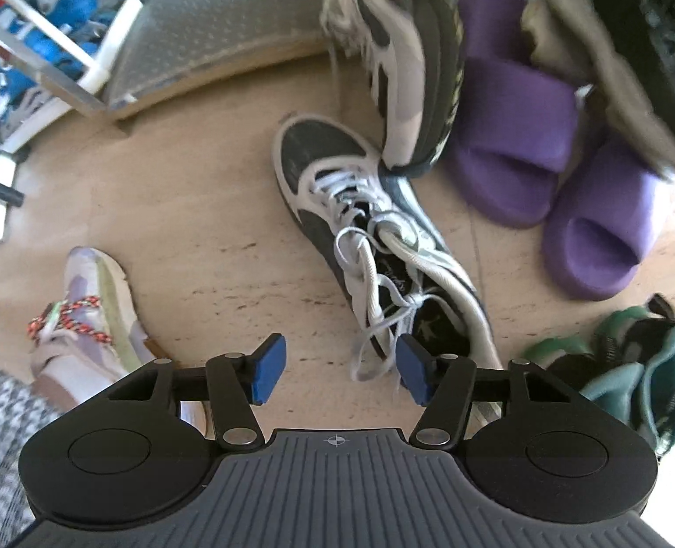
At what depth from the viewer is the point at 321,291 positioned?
0.917 feet

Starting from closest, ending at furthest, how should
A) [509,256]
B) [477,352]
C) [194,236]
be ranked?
[477,352]
[509,256]
[194,236]

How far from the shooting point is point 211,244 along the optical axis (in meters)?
0.303

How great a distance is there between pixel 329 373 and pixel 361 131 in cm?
22.1

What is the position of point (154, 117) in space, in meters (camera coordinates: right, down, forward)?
(-0.234, -0.198, 0.336)

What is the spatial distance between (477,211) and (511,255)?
4.8cm

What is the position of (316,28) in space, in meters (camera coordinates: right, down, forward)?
(-0.021, -0.240, 0.256)

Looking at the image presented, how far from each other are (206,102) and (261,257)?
0.204 metres

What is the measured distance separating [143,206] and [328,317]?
0.246 m

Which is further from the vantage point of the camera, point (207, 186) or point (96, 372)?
point (207, 186)

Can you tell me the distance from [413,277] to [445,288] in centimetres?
2.0

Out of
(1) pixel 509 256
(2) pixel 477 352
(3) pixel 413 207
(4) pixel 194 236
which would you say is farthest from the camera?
(4) pixel 194 236

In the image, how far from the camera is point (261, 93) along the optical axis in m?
0.310

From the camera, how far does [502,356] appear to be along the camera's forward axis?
247 mm

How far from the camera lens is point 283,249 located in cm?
28.9

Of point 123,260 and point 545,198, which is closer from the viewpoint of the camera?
point 545,198

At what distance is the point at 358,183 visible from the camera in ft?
0.706

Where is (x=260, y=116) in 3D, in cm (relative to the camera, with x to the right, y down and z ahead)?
(-8.0, -16.3, 30.8)

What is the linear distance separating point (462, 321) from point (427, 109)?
128 mm

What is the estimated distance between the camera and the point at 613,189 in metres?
0.187

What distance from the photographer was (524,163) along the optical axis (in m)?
0.217

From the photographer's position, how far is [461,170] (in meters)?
0.248
